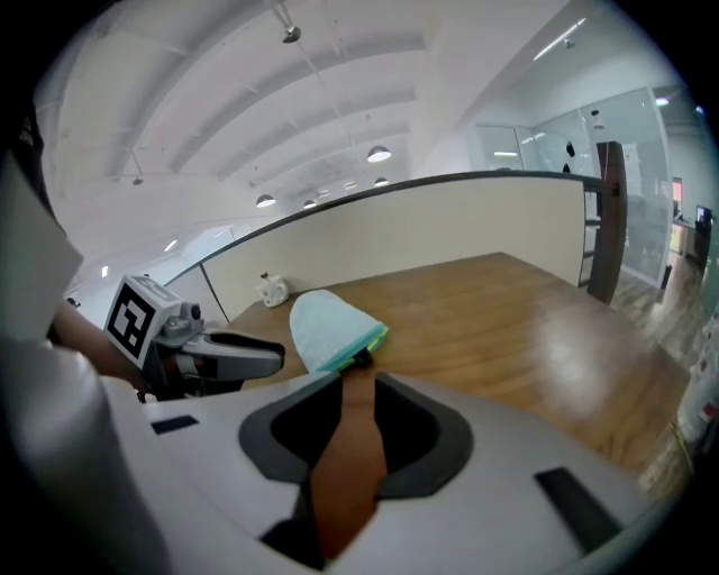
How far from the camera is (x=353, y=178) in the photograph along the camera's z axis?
4.562 m

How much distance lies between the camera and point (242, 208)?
402.6 centimetres

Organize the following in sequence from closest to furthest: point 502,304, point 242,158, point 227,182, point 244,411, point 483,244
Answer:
1. point 244,411
2. point 502,304
3. point 483,244
4. point 242,158
5. point 227,182

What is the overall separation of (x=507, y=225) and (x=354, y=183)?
5141 millimetres

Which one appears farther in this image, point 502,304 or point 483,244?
point 483,244

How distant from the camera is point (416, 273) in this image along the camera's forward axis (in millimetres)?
502

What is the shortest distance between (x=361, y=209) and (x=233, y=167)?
5.044 metres

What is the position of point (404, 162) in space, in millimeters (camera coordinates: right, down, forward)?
(1187, -3498, 3989)

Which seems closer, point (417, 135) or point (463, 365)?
point (463, 365)

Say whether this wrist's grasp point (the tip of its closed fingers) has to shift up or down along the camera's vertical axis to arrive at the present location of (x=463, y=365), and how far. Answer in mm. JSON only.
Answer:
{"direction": "down", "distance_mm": 44}

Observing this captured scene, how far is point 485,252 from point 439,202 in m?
0.232

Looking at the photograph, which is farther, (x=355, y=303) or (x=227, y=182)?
(x=227, y=182)

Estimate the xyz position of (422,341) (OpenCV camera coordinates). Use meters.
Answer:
(0.093, 0.082, 0.244)

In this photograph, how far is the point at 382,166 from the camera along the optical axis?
427.4 cm

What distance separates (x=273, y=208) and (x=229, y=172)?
1.796 meters

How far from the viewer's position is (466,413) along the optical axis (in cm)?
5.2

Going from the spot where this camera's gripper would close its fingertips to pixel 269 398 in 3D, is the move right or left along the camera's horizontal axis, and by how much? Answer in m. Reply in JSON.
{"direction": "left", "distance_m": 0.034}

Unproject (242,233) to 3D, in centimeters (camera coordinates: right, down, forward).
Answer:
(-368.4, -170.1, 443.5)

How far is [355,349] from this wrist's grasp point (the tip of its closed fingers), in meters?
0.123

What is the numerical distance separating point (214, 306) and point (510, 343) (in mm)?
1157

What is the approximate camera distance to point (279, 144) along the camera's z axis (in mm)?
3013

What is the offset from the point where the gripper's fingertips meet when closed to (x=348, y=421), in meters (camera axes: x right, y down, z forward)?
(-0.008, 0.094, 0.051)

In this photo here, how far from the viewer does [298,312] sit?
30.5cm

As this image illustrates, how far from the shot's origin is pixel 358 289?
0.503m

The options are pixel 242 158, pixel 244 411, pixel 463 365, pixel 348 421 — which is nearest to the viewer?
pixel 244 411

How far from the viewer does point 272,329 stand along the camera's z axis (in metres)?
0.406

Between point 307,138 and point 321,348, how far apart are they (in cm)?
478.7
